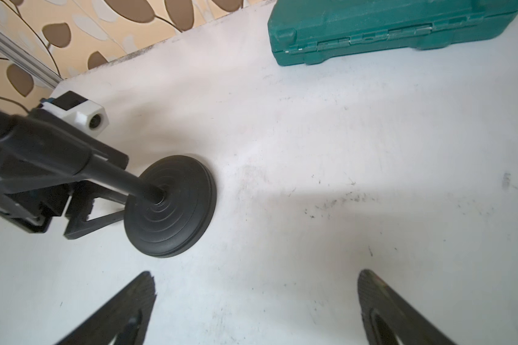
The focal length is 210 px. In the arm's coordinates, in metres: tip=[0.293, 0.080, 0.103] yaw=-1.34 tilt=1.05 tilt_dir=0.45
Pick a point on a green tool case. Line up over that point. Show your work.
Green tool case: pixel (324, 22)
Spot straight below the gripper: (294, 292)
Offset right in the image ~ 0.070 m
Offset up in the image ~ 0.244 m
Image right, in the arm's axes = (cos(yaw), sin(yaw)) = (cos(-1.34), sin(-1.34)) = (0.229, -0.973)
Image up, in the arm's axes = (-sin(yaw), cos(yaw)) = (0.973, 0.229)
Move = offset right * image right + offset up * image up = 0.070 * (0.229, -0.973) + 0.244 * (0.973, 0.229) = (0.253, -0.012) m
Target = tip + move = (0.293, 0.080) + (0.253, -0.012) = (0.546, 0.068) m
Distance to move = sqrt(0.253**2 + (-0.012)**2) = 0.253 m
Lined up before the move (within 0.02 m)? 0.253 >= 0.02, so no
